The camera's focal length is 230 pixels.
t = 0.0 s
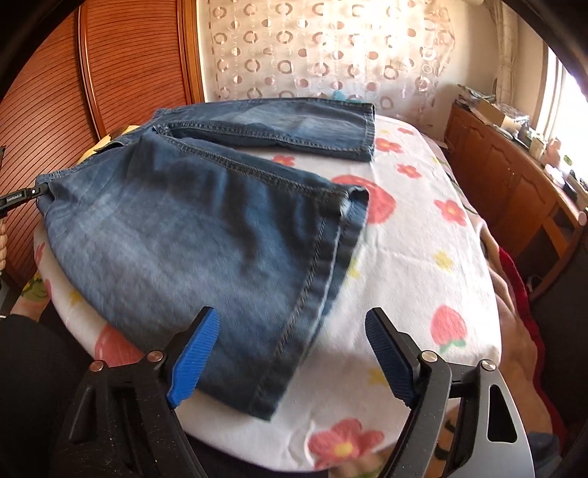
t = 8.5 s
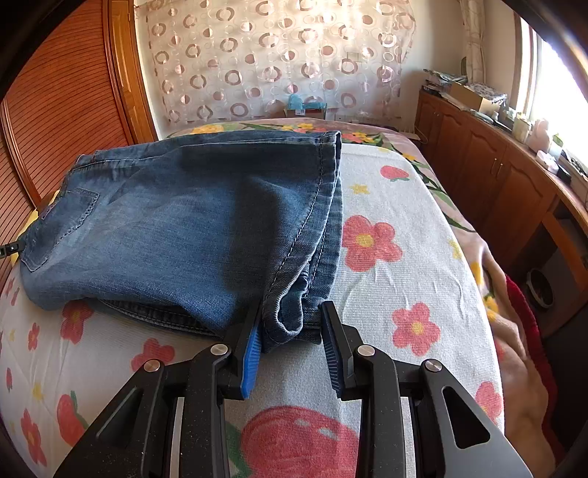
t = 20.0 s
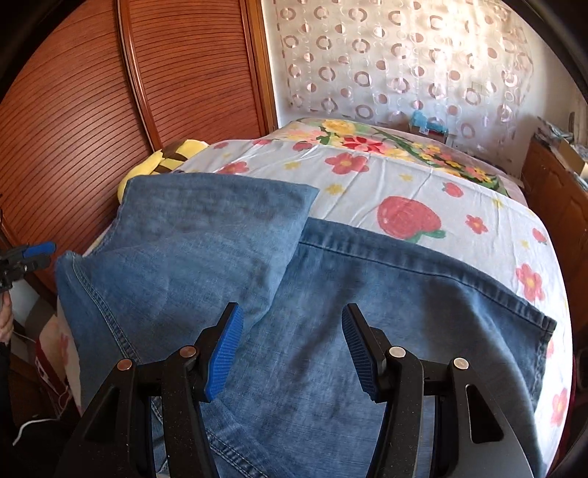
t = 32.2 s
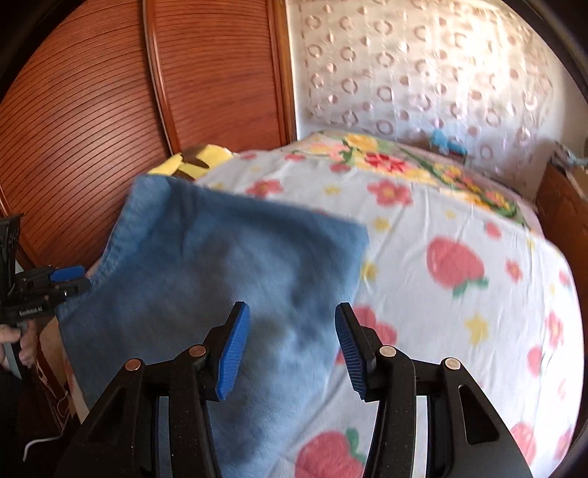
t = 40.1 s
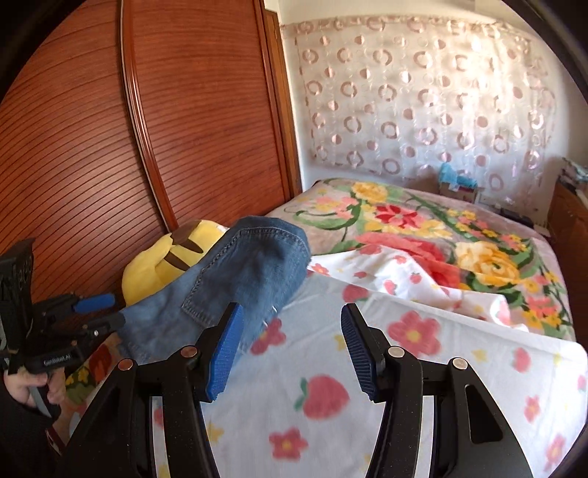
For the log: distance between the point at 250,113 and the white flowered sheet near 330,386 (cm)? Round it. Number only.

99

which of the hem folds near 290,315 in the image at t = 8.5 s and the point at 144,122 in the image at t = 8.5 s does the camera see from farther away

point at 144,122 in the image at t = 8.5 s

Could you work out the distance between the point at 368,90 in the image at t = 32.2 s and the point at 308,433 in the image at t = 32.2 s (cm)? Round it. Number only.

217

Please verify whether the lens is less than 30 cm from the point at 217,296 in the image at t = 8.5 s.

yes

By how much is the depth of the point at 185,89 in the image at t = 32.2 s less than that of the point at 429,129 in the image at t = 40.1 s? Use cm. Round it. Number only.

48

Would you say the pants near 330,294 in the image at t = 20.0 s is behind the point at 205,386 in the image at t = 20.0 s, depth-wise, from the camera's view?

yes

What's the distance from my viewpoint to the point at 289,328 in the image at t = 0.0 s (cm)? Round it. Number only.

13

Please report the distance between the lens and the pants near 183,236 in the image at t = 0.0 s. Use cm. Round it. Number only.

17

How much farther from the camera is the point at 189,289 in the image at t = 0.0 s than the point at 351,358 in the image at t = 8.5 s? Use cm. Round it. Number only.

7

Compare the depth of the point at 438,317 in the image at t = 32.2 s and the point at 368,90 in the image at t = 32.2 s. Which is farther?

point at 368,90 in the image at t = 32.2 s

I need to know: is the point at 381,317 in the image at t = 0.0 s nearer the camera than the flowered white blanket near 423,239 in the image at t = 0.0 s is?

yes

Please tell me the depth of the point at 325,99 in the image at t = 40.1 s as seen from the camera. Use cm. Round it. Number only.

144

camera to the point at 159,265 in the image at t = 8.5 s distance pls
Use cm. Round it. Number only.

13

